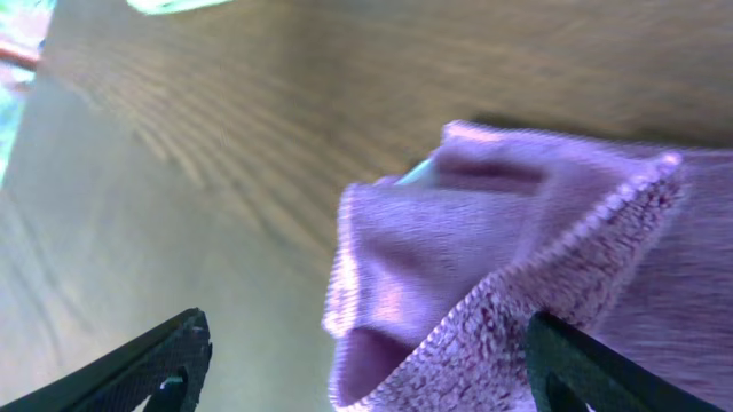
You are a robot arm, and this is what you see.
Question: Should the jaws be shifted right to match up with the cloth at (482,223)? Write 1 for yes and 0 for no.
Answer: 1

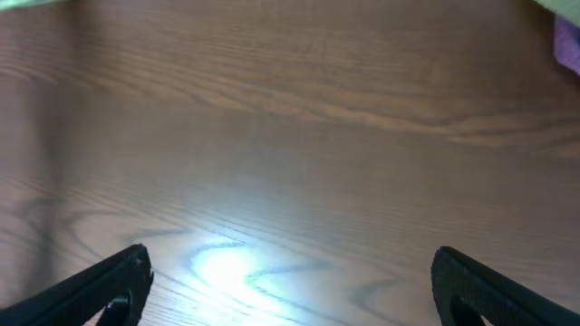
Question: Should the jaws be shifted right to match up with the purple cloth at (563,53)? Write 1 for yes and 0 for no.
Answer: 1

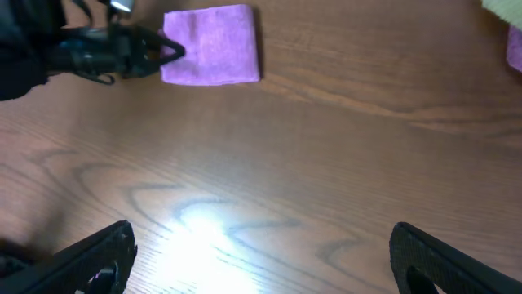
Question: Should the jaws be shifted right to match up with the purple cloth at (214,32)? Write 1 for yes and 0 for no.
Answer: 0

